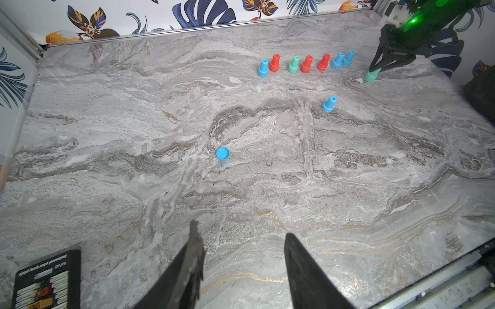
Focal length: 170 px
In this image, the blue cap at pixel (222,152) sits on the gripper's left.
Ignoring sideways offset, the blue cap at pixel (222,152) is ahead of the fingertips along the approach axis by 0.247 metres.
